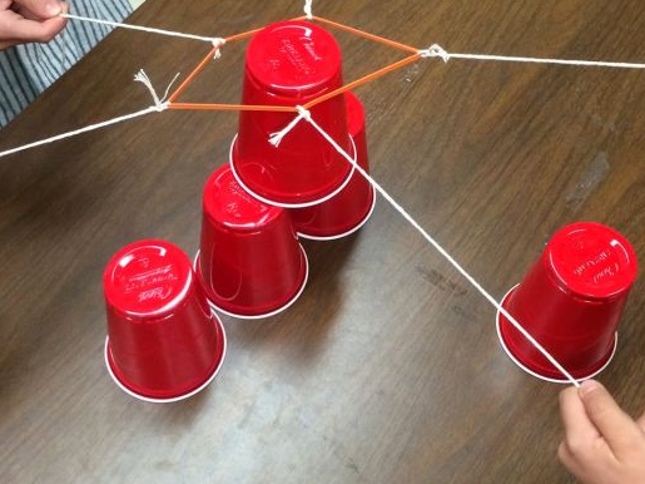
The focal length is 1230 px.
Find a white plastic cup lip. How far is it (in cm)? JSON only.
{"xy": [287, 205], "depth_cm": 101.5}
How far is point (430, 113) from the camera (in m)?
1.19
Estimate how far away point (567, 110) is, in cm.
119.8
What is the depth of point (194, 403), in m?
1.03
